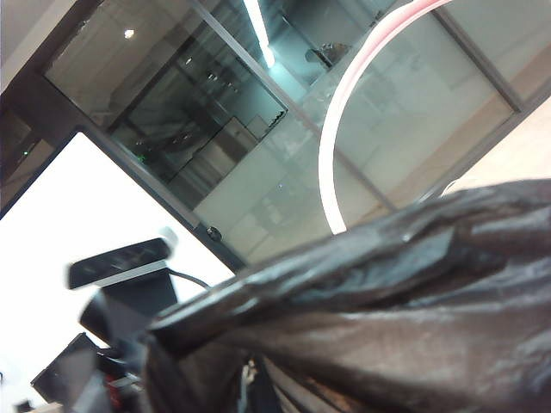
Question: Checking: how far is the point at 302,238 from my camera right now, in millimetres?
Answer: 2957 mm

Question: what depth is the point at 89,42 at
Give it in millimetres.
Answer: 2793 mm

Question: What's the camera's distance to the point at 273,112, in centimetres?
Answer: 301.3 cm

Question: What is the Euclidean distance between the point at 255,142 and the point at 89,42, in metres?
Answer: 1.366 m

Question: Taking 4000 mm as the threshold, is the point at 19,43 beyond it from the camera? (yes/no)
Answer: no

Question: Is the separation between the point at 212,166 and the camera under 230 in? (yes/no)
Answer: yes

